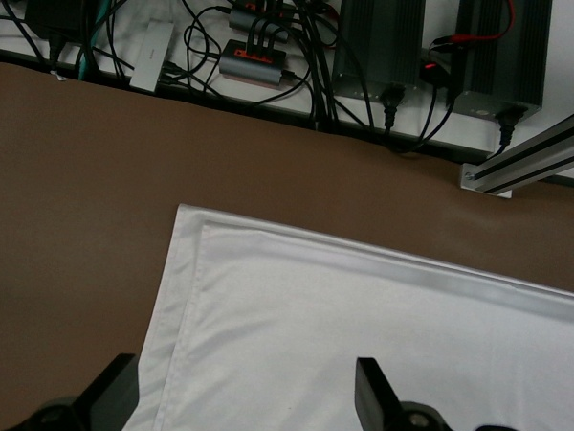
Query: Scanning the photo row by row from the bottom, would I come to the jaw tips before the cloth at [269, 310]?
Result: Yes.
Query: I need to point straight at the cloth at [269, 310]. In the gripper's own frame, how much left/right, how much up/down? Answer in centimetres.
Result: 0.7 centimetres right and 7.5 centimetres down.
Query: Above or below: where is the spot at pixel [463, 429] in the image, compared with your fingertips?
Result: Below.
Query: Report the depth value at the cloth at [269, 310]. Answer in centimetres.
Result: 51.6 centimetres.
